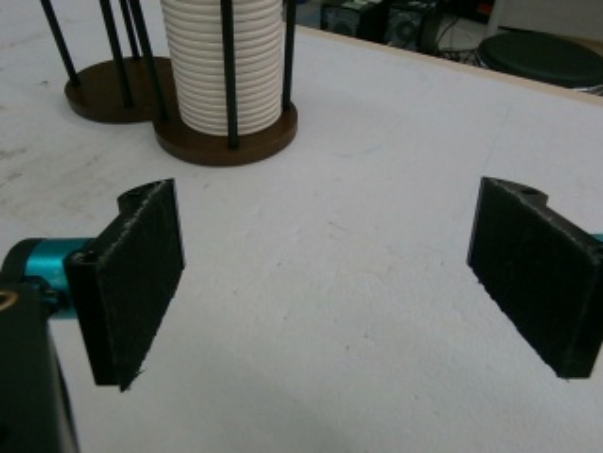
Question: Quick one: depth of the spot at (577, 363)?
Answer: 7.8 centimetres

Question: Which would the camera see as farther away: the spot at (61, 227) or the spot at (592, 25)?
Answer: the spot at (592, 25)

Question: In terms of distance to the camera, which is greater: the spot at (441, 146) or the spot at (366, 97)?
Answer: the spot at (366, 97)

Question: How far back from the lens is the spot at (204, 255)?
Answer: 21.9 centimetres

